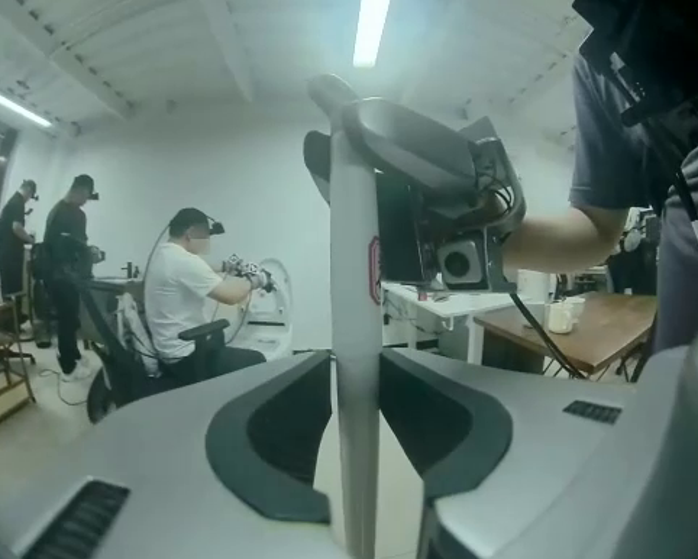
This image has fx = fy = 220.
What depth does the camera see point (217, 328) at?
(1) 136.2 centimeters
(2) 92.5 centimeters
(2) 92.5 centimeters

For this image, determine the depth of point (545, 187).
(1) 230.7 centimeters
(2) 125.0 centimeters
(1) 230.7 centimeters

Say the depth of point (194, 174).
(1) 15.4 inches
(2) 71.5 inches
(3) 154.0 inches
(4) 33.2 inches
(2) 71.5 inches

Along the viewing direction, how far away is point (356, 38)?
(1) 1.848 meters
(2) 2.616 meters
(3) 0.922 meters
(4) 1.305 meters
(3) 0.922 meters

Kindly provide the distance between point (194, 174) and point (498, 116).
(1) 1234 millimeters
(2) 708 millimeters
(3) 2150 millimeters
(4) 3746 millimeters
(4) 3746 millimeters

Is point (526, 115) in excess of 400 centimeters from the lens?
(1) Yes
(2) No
(2) No

